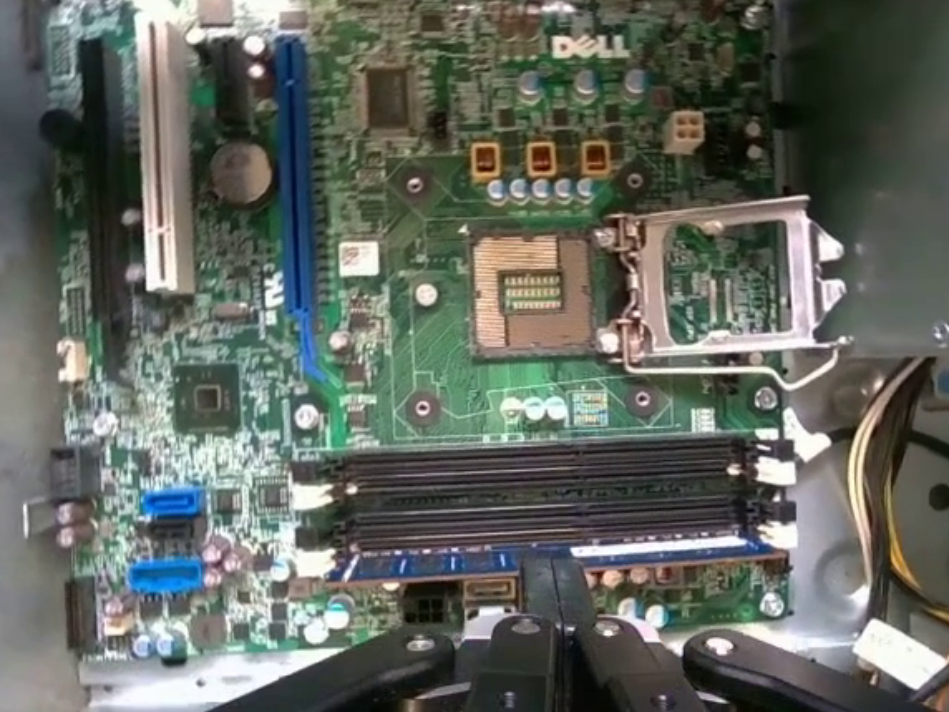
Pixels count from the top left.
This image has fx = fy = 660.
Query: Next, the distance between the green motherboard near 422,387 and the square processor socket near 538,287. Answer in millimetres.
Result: roughly 52 mm
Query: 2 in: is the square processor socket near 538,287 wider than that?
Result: nope
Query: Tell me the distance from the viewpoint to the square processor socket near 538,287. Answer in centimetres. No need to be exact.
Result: roughly 22 cm
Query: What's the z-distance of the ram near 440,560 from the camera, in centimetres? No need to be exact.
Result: roughly 20 cm
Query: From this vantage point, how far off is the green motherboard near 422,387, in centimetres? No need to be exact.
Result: roughly 22 cm
